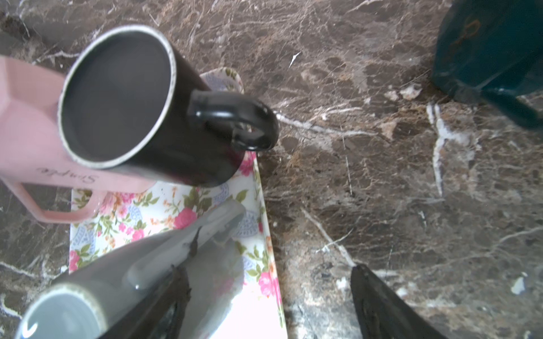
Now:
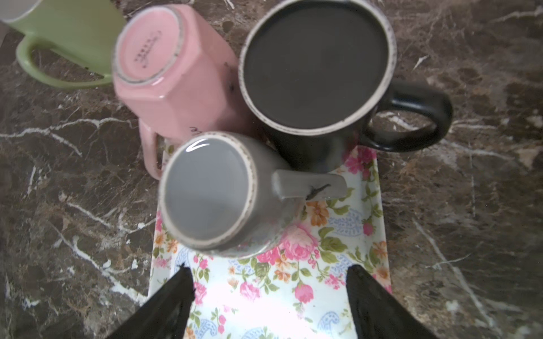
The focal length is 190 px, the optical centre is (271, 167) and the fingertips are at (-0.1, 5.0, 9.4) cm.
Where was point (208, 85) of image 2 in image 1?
[38, 128]
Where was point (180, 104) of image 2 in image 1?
[5, 151]
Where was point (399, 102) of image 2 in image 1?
[207, 113]
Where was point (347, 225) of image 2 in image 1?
[244, 226]
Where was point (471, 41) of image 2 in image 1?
[333, 32]
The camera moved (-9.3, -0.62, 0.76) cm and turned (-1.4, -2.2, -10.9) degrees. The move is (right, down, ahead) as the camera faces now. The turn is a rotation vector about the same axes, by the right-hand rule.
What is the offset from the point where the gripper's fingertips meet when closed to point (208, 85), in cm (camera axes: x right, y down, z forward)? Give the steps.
In image 1: (38, 128)
Lens distortion: small
With the camera's turn undone = (38, 128) rotated by (1.4, 2.2, 10.9) degrees = (65, 84)
Parallax in x = 65 - 208 = -143 px
Pixels from centre = 65 - 271 = -206 px
Depth = (focal length * move right - pixels from centre * move ahead) / parallax = (190 * (-9.3) - (-206) * 0.76) / (-143) = (-1767 - (-156.56)) / (-143) = -1610.44 / (-143) = 11.3 cm
Right of the camera ~ -3.7 cm
Down from the camera ~ -4.6 cm
Offset = (right, down, depth) - fingertips = (-3.7, -4.6, 11.3) - (-0.1, 5.0, 9.4) = (-3.6, -9.6, 1.9) cm
Between the fingers? no
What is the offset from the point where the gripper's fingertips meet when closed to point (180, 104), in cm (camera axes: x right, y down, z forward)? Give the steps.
In image 1: (5, 151)
Lens distortion: small
With the camera's turn undone = (5, 151) rotated by (1.4, 2.2, 10.9) degrees = (32, 100)
Parallax in x = 32 - 180 = -148 px
Pixels from centre = 32 - 271 = -239 px
Depth = (focal length * move right - pixels from centre * move ahead) / parallax = (190 * (-9.3) - (-239) * 0.76) / (-148) = (-1767 - (-181.64)) / (-148) = -1585.36 / (-148) = 10.7 cm
Right of the camera ~ -5.1 cm
Down from the camera ~ -3.3 cm
Offset = (right, down, depth) - fingertips = (-5.1, -3.3, 10.7) - (-0.1, 5.0, 9.4) = (-5.0, -8.3, 1.3) cm
Between the fingers? no
